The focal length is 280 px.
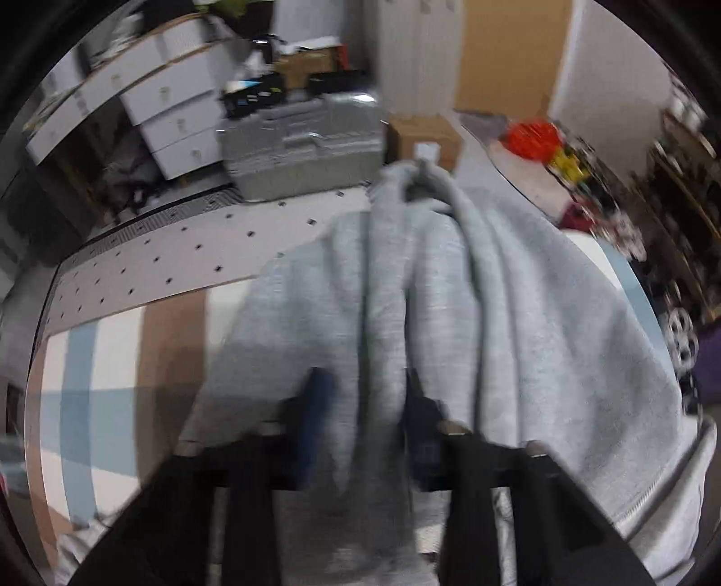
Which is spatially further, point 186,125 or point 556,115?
point 556,115

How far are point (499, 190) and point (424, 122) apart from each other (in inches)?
12.13

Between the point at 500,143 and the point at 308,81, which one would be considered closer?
the point at 308,81

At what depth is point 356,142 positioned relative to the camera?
63.1 centimetres

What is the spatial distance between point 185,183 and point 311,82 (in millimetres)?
589

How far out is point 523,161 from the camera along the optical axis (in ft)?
2.540

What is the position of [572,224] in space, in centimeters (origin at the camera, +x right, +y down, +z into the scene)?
(61.5, -23.1, 58.4)

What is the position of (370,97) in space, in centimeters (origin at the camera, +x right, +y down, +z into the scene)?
(2.9, -47.6, 49.7)

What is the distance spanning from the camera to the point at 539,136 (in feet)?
2.506

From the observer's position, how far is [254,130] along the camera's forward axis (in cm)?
53.4

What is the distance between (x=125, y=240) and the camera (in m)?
0.657

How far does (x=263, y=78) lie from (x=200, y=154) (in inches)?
16.39

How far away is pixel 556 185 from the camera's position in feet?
2.361

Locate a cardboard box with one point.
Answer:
(423,140)

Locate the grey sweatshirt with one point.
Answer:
[450,288]

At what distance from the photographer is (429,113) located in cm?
73.9

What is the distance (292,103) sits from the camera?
1.568 ft

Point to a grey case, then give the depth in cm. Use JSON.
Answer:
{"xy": [302, 144], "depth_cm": 60.7}

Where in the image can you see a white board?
[189,252]

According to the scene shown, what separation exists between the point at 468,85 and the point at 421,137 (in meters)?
0.792
